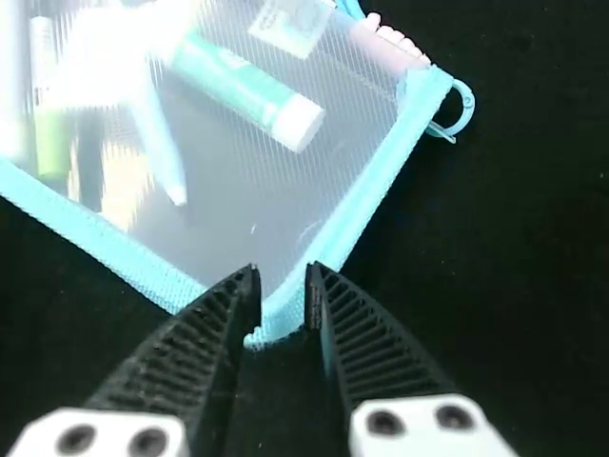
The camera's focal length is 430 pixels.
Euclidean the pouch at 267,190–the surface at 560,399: 13.4 centimeters
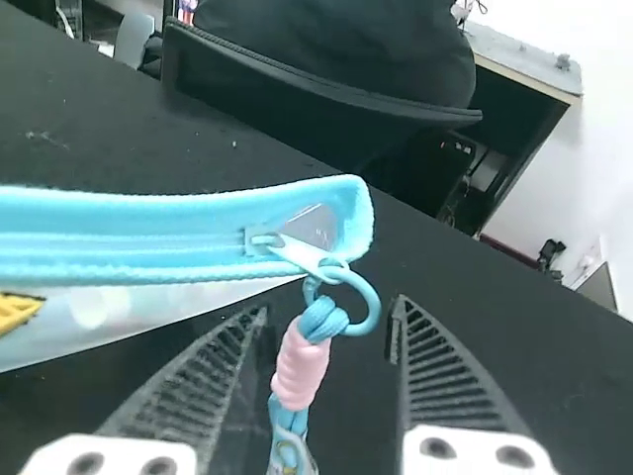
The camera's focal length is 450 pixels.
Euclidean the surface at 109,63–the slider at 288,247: 48.0 centimeters
